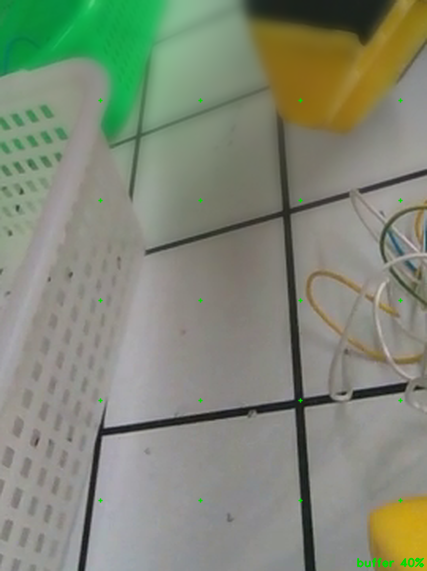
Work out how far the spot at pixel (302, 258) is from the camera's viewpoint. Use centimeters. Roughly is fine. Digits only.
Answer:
30
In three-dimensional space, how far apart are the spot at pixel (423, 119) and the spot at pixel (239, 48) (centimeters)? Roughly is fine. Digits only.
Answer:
15
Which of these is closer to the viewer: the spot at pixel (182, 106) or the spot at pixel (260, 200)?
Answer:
spot at pixel (260, 200)
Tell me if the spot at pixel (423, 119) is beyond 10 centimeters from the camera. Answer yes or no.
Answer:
Yes.
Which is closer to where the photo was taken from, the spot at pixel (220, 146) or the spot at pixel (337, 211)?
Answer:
spot at pixel (337, 211)
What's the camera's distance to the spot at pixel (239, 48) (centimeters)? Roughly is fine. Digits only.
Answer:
41
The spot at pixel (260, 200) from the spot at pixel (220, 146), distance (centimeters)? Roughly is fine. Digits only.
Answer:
6
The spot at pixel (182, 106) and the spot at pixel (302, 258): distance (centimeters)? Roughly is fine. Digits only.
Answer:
16
